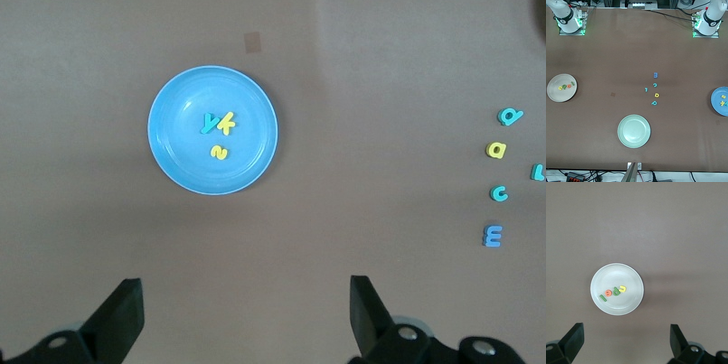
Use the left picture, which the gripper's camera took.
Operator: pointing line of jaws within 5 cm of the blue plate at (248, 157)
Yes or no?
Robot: Yes
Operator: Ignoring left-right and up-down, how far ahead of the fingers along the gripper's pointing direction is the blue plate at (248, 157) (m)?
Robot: Approx. 0.393 m.
